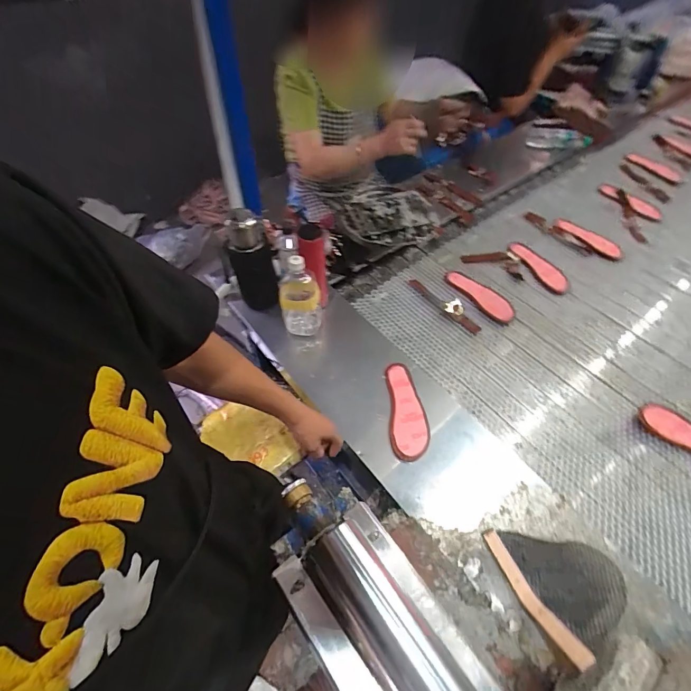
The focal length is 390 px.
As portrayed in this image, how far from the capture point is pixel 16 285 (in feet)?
0.620

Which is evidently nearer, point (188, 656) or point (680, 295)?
point (188, 656)

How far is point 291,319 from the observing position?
0.934 m

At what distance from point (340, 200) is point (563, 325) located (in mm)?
859

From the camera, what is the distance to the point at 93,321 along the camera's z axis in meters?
0.232

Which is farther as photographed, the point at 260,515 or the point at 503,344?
the point at 503,344

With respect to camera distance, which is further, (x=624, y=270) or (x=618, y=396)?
(x=624, y=270)

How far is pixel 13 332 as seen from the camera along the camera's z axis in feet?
0.608

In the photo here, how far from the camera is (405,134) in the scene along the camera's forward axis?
3.384 ft

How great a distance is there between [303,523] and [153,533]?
23.1 centimetres

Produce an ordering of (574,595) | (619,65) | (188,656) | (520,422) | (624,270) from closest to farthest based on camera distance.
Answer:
(188,656) → (574,595) → (520,422) → (624,270) → (619,65)

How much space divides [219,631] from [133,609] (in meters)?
0.161

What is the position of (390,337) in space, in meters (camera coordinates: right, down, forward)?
(0.116, -0.021, 1.014)

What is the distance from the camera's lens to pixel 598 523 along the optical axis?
0.748m

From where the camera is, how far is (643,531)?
743 millimetres

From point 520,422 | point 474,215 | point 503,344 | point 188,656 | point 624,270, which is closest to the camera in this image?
point 188,656

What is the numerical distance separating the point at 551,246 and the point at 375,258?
537 mm

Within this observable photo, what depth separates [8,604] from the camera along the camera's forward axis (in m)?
0.169

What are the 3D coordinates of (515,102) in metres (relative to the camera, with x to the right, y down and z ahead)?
(0.630, -0.903, 1.445)

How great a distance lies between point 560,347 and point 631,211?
708 millimetres

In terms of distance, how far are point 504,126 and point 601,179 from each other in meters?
0.404

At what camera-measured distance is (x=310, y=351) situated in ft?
3.267

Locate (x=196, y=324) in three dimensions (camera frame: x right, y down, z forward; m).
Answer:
(-0.143, -0.021, 0.374)
